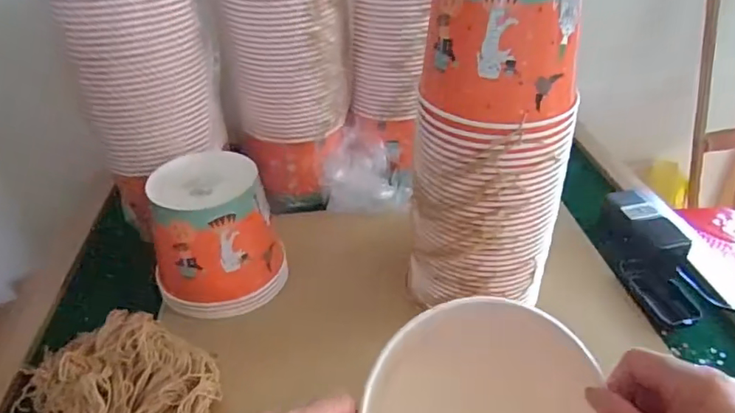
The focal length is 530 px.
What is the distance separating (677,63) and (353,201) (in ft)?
2.443

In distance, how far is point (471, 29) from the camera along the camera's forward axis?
0.456 meters

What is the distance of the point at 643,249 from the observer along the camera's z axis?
2.321 feet

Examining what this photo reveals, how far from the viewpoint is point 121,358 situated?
0.538 meters

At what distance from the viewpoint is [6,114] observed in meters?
1.068

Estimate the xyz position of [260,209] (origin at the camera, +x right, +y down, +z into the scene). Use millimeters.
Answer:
(-127, 4, 633)

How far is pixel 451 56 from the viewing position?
0.477m

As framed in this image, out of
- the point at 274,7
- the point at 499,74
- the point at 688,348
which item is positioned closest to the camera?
the point at 499,74

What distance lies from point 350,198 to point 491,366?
42.1cm

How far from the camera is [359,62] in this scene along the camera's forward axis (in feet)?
2.516

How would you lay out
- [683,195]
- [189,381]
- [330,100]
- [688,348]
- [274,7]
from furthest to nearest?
[683,195]
[330,100]
[274,7]
[688,348]
[189,381]

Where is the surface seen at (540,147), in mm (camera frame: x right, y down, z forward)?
(164, -56, 503)

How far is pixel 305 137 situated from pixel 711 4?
83.8 centimetres

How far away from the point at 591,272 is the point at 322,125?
41.4cm

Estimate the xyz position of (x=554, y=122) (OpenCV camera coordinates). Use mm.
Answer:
(176, -79, 501)

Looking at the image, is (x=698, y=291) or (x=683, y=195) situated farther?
(x=683, y=195)

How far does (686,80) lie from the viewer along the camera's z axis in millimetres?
1084

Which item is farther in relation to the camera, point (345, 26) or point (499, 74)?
point (345, 26)

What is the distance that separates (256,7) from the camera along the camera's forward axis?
67.9 centimetres

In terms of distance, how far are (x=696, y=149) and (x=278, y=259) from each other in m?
0.962

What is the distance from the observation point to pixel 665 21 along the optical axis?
1.042 m

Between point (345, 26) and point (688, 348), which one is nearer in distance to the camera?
point (688, 348)

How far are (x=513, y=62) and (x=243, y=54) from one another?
1.293 ft
